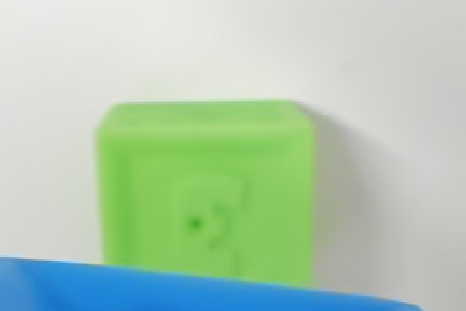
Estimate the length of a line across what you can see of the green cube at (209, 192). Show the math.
Real size ≈ 5.3 cm
Opposite edges: (99, 192), (312, 192)
Size in pixels = 312 − 99 = 213 px
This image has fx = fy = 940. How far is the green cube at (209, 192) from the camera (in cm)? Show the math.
Distance from the camera = focal length × real size ÷ size in pixels = 940 × 5.3 ÷ 213 = 23.4 cm
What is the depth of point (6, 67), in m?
0.276
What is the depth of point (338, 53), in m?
0.276
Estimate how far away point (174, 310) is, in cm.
10.2
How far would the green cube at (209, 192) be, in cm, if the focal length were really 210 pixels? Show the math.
Distance from the camera = focal length × real size ÷ size in pixels = 210 × 5.3 ÷ 213 = 5.2 cm
